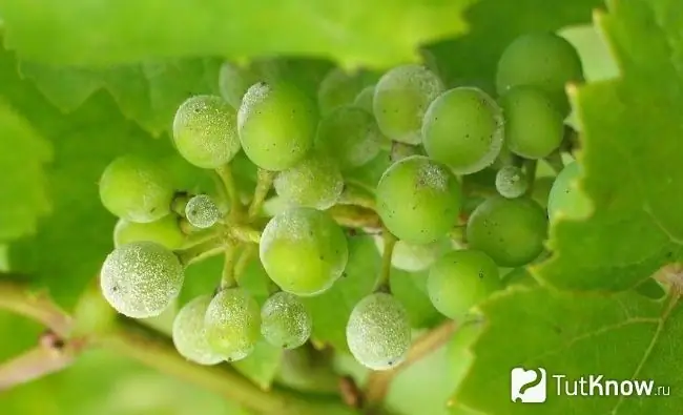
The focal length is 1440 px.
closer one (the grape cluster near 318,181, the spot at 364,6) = spot at 364,6
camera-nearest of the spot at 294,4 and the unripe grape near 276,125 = spot at 294,4
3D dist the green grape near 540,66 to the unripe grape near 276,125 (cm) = 4
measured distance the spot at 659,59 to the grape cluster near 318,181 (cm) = 4
